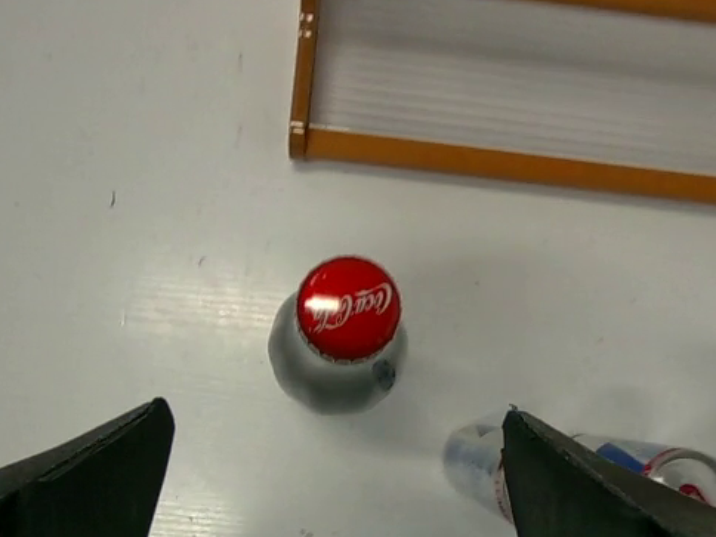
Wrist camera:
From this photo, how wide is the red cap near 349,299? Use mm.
26 millimetres
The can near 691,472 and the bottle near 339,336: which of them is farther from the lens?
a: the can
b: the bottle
a
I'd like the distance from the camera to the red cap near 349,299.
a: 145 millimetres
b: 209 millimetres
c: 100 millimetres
a
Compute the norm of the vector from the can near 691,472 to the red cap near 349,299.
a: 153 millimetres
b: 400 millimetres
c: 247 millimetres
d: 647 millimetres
c
